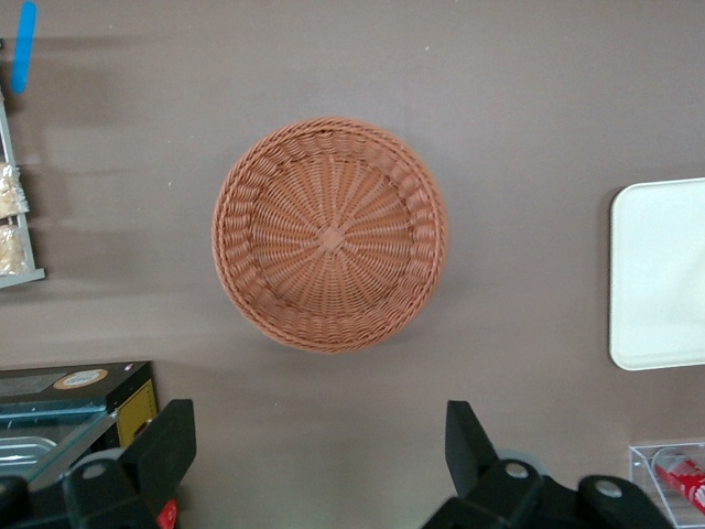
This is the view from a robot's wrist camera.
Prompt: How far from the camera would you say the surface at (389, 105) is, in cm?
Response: 55.7 cm

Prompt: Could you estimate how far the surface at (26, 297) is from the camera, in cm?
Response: 59.8 cm

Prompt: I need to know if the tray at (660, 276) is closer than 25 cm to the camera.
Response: no

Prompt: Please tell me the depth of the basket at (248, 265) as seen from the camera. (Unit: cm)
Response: 57.0 cm

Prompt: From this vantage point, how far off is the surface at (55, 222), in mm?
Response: 581 mm

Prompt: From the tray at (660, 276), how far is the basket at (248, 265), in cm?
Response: 57.2 cm

